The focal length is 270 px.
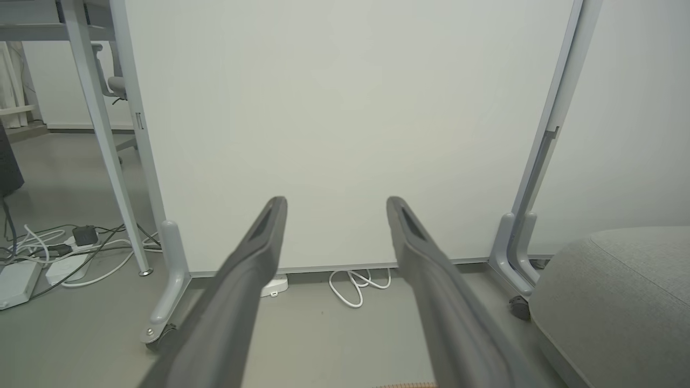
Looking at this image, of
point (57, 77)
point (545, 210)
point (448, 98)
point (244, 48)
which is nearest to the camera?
point (244, 48)

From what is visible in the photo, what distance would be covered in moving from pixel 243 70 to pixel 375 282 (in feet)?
2.28

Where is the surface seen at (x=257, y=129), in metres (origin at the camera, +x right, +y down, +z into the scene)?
(-0.199, -0.128, 0.602)

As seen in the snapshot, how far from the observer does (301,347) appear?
0.62 meters

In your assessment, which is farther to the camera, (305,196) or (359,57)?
(305,196)

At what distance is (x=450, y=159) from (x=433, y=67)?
0.23 meters

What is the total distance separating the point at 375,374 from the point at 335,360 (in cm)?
9.6

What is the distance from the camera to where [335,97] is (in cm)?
59.7

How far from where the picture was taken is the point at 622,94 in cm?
67.2

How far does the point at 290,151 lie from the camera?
630 millimetres

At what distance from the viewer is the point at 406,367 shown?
0.59 meters

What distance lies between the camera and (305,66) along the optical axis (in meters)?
0.56

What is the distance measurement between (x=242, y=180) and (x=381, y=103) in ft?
1.26

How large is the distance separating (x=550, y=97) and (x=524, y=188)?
25.7 cm

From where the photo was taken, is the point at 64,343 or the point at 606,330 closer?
the point at 606,330

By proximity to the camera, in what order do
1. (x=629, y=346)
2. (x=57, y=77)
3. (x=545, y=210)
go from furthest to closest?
(x=57, y=77), (x=545, y=210), (x=629, y=346)

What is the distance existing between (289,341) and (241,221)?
0.32m

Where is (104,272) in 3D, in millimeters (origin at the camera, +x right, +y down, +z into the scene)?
(-779, 288, 815)

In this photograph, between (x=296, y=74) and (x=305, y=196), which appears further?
(x=305, y=196)

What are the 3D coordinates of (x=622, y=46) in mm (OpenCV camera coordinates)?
(705, -350, 621)

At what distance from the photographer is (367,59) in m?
0.57

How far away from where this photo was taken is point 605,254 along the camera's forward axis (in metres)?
0.46

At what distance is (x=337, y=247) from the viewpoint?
0.76 meters
